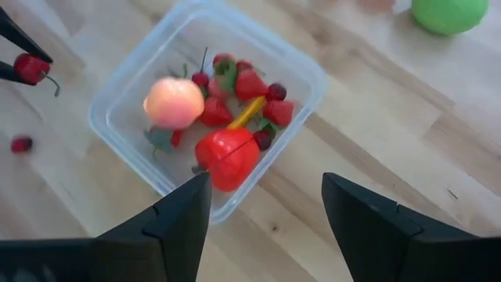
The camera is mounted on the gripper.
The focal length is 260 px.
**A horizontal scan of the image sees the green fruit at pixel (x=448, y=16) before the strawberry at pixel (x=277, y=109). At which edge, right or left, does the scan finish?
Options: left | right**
left

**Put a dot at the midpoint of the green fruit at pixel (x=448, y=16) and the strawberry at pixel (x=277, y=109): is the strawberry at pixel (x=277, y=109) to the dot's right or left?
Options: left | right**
left

